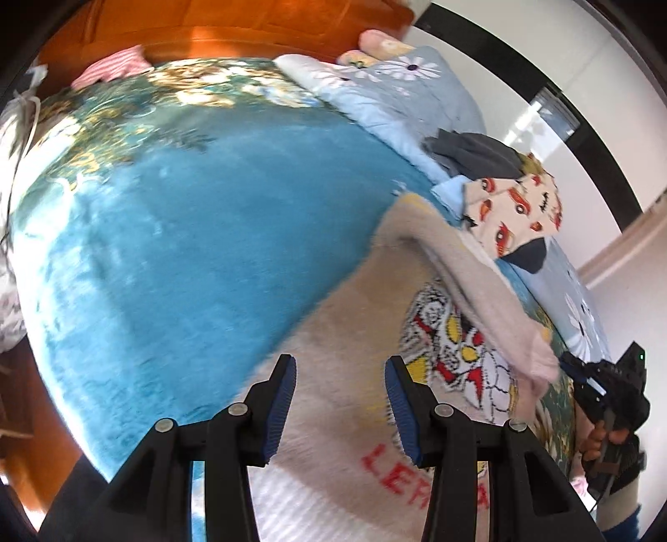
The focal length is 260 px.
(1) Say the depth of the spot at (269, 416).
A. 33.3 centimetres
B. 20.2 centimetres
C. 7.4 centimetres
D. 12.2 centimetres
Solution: C.
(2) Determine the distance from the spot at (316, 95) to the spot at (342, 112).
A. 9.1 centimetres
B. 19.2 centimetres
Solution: A.
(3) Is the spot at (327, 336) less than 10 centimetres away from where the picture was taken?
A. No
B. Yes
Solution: A.
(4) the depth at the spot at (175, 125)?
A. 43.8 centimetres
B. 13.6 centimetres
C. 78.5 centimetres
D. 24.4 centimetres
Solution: D.
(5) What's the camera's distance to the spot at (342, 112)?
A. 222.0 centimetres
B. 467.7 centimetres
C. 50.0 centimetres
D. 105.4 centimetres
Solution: C.
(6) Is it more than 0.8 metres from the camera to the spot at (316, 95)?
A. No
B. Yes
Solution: A.
